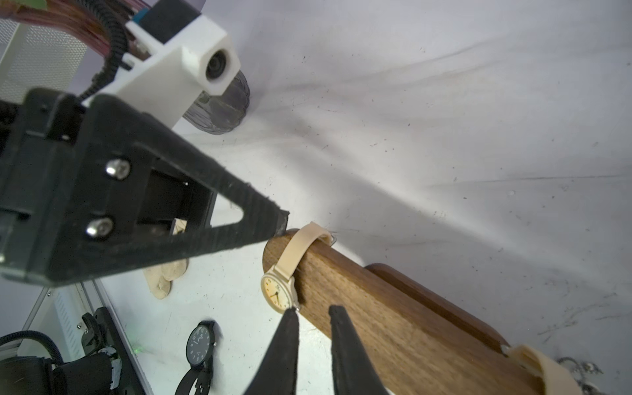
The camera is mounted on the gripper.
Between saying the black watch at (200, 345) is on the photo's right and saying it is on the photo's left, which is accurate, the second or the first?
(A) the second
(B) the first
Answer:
A
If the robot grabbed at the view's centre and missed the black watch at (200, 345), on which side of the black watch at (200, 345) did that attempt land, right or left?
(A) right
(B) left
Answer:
A
